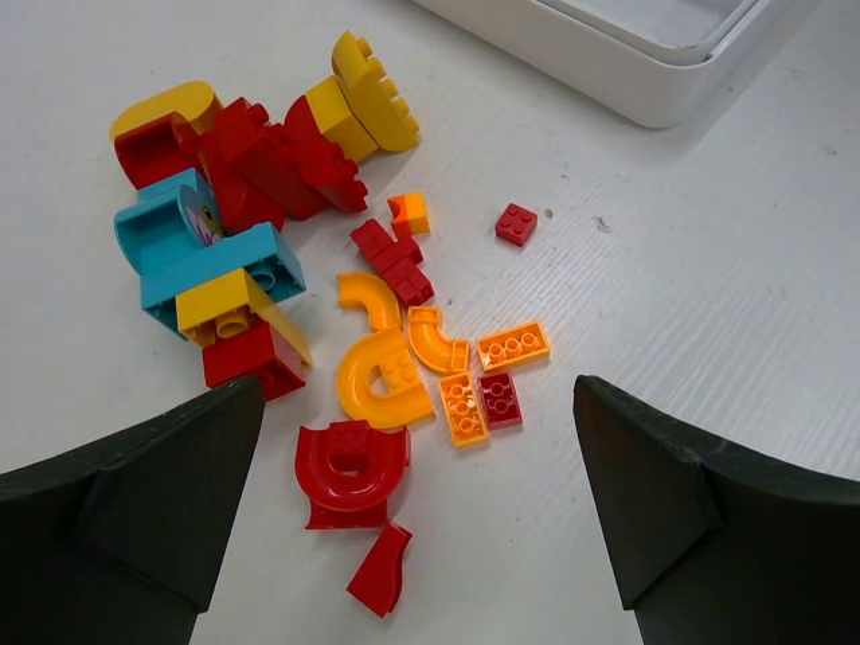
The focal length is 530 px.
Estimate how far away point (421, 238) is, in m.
0.282
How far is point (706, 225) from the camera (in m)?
0.259
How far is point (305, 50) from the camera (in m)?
0.345
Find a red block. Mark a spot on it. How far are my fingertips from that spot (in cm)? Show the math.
Where the fingertips would meet: pixel (413, 387), depth ≈ 14.9 cm
Red block: pixel (163, 147), depth ≈ 26.2 cm
Forward = object depth − fingertip depth = 26.2 − 14.9 = 11.3 cm
Right of the fingertips ≈ -13.0 cm
Down from the fingertips ≈ -10.8 cm
Straight-line distance = √(forward² + right² + down²) = √(11.3² + (-13.0)² + (-10.8)²) = 20.3 cm
